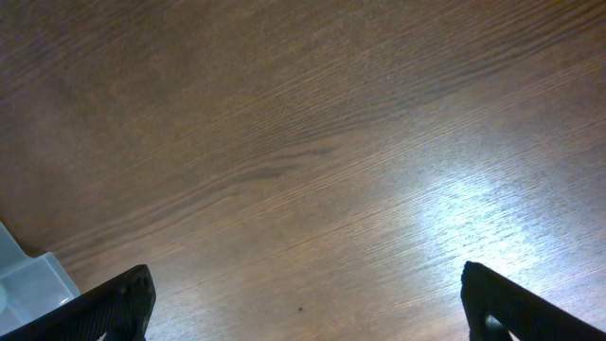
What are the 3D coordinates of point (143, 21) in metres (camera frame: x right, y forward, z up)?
(-0.134, 0.261, 0.127)

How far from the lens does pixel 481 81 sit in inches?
10.31

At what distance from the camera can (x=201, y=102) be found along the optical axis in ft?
0.91

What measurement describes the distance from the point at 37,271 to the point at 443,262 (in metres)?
0.42

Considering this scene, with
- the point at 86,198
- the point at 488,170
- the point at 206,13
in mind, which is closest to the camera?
the point at 206,13

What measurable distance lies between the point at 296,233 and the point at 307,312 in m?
0.09

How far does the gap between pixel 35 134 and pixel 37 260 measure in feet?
0.44

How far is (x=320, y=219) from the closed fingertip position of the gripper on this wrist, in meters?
0.21

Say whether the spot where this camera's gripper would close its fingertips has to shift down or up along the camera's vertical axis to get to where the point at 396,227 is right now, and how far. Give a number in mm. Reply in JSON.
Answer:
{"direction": "down", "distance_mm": 22}

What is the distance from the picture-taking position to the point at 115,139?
0.946 ft

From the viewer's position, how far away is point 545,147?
0.27 m

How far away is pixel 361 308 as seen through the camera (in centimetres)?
32.5

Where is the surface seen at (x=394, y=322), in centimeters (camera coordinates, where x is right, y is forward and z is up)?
(10.1, 32.8, -16.4)

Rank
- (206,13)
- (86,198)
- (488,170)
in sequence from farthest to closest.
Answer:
(86,198)
(488,170)
(206,13)

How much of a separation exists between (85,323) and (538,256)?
37.0 centimetres

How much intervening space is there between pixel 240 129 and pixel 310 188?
3.35 inches

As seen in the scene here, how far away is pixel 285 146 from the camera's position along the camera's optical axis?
11.16 inches

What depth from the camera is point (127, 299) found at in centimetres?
8.4

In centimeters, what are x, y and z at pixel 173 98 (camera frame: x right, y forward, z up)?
(-11.4, 27.7, 6.3)

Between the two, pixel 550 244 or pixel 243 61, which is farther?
pixel 550 244

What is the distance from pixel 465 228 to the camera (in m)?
0.30

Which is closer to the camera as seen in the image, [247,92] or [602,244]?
[247,92]

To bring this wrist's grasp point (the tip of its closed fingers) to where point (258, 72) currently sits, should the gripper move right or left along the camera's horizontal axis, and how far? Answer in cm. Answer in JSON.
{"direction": "left", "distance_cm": 3.7}

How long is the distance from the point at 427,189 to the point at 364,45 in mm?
143

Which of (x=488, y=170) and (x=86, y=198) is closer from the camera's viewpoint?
(x=488, y=170)

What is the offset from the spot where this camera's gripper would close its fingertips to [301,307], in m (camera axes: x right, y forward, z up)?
(0.002, 0.232, -0.113)

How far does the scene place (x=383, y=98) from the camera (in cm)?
26.9
